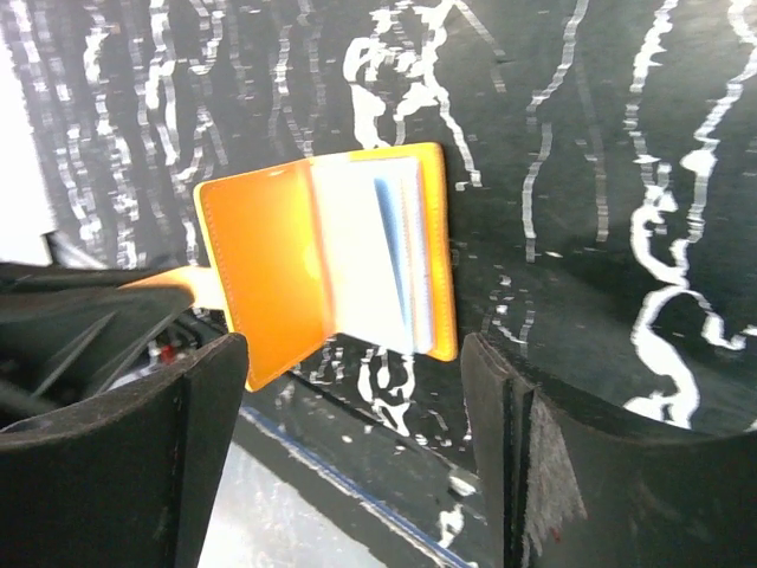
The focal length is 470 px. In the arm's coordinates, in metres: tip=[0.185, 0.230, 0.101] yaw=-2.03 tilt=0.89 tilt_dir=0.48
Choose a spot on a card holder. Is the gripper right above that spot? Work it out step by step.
Card holder: at (329, 245)
Going straight down, the gripper lands at: (491, 273)
Error right in the picture ~ -0.085 m
Error up in the picture ~ -0.002 m
Picture right, in the arm's axes = (cos(yaw), sin(yaw)) = (cos(-2.03), sin(-2.03)) = (-0.443, -0.896)
Picture up, in the arm's axes = (-sin(yaw), cos(yaw)) = (0.896, -0.443)
Move = error right * picture right + error up * picture up = -0.085 * (-0.443, -0.896) + (-0.002) * (0.896, -0.443) = (0.036, 0.077) m
Goal = tip + move = (0.185, 0.230) + (0.036, 0.077) = (0.221, 0.307) m
Length of the move = sqrt(0.036**2 + 0.077**2) = 0.085 m
Lined up (within 0.02 m)? 0.085 >= 0.02, so no
